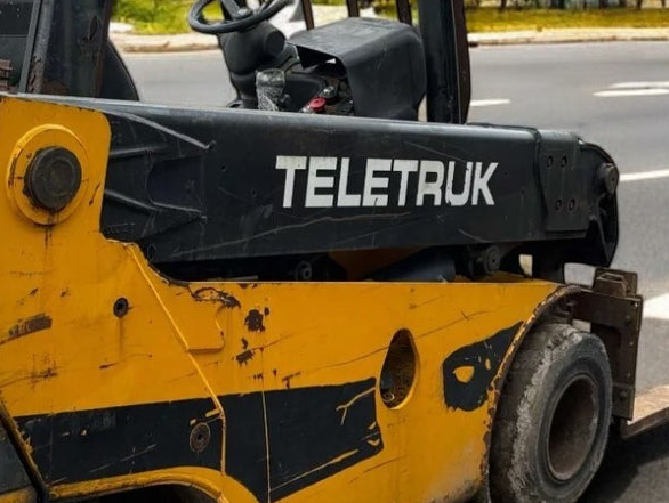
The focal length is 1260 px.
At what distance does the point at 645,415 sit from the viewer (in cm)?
523

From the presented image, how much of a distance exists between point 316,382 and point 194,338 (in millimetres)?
471

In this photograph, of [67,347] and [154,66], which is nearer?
[67,347]

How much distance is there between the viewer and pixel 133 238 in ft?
9.19

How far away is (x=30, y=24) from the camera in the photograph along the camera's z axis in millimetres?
3030

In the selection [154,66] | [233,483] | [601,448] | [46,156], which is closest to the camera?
[46,156]

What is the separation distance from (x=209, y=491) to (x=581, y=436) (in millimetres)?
2082

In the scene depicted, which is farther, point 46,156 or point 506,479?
point 506,479

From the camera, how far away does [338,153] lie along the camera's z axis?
333cm

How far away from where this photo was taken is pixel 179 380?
2905 millimetres

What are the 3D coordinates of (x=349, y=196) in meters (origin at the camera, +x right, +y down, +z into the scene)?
(0.04, -0.15, 3.41)

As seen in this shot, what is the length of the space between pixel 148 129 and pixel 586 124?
13.2 m

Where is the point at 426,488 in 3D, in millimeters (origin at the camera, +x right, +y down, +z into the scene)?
(271, 708, 3871)

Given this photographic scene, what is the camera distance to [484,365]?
4.09 metres

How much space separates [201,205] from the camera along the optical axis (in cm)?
297

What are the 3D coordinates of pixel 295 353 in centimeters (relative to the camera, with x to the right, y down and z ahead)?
(-10, 26, 322)

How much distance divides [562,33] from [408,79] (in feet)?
103

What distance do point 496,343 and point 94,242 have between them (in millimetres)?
1811

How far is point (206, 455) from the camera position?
9.83 feet

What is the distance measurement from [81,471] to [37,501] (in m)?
0.11

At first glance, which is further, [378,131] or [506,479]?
[506,479]

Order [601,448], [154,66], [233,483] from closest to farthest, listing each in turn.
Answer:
[233,483] < [601,448] < [154,66]

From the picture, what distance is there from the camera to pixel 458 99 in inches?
163
